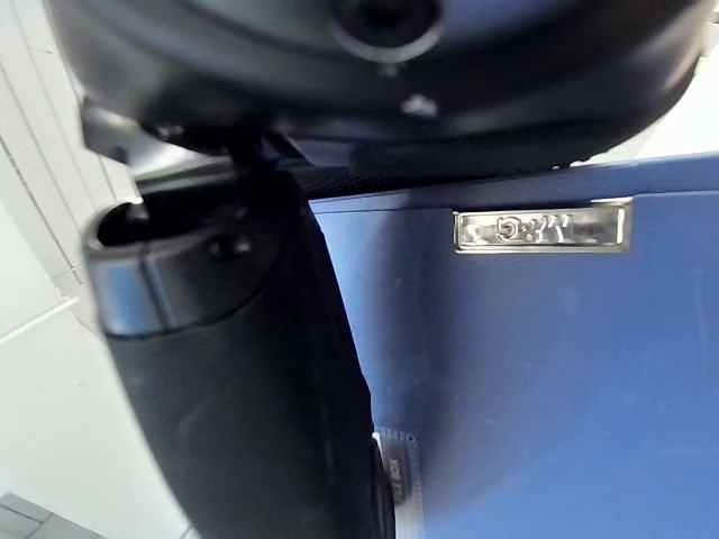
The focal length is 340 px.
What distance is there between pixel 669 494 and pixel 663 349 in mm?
39

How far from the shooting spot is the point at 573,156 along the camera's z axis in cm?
6.5

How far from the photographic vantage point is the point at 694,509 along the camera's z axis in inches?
3.14

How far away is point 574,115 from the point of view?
0.05 m

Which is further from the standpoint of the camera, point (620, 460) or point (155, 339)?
point (620, 460)

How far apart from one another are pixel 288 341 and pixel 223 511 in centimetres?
3.3

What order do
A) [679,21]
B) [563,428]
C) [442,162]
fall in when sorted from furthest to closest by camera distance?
[563,428], [442,162], [679,21]

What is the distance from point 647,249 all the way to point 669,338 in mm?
21

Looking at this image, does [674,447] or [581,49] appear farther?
[674,447]

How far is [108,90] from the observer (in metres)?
0.05

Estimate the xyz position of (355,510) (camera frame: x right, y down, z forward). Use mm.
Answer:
(-2, 50, 72)

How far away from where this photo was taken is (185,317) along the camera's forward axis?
0.167ft

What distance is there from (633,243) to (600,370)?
0.103 ft

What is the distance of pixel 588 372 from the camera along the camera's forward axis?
83 millimetres

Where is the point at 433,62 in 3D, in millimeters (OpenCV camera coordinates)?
(9, -29, 46)

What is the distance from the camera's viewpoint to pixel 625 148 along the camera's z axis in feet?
0.21

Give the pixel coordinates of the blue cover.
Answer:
(538, 381)

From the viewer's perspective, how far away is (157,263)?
1.87 inches
